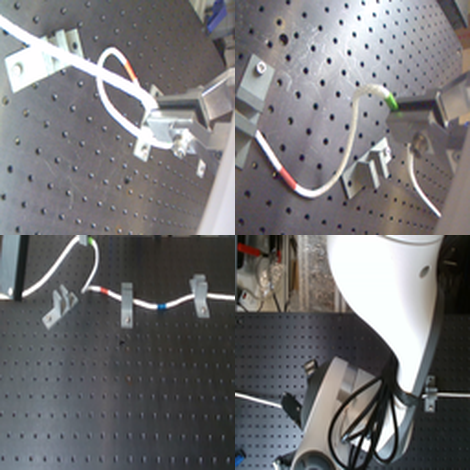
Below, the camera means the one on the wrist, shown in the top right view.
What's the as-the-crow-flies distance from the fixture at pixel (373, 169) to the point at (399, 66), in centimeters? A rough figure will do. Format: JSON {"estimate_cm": 15}
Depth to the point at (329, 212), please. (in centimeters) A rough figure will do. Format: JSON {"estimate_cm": 24}
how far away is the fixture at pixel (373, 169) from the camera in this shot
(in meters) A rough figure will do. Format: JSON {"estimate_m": 0.24}
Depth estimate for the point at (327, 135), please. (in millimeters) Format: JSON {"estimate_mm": 239}
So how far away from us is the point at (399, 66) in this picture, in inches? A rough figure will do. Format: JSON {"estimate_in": 13}
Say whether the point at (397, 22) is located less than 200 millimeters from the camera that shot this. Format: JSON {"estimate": false}
